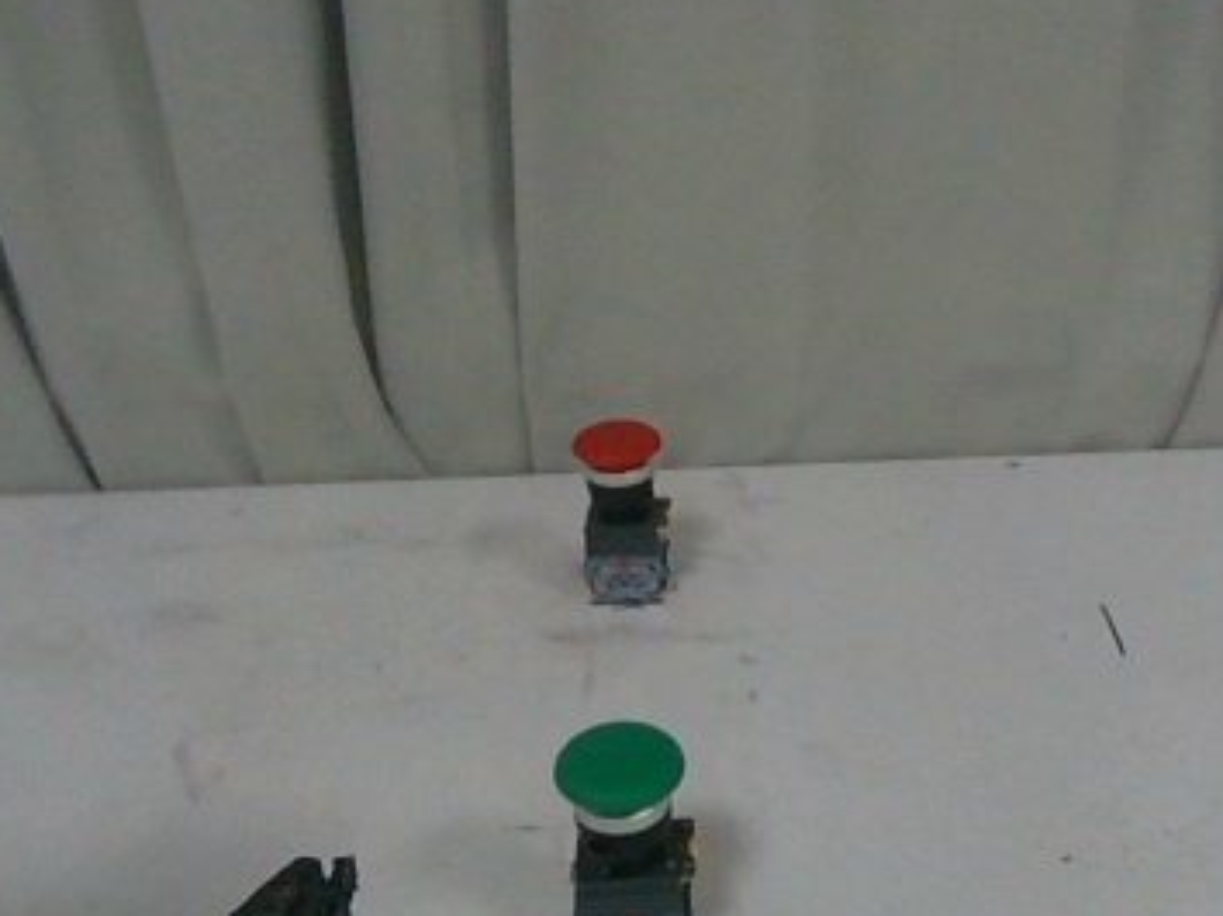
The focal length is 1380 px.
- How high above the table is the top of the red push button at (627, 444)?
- 7.8 centimeters
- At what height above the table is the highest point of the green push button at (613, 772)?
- 7.3 centimeters
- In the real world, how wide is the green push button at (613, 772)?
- 3.9 centimeters
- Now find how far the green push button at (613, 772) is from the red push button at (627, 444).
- 20.8 centimeters
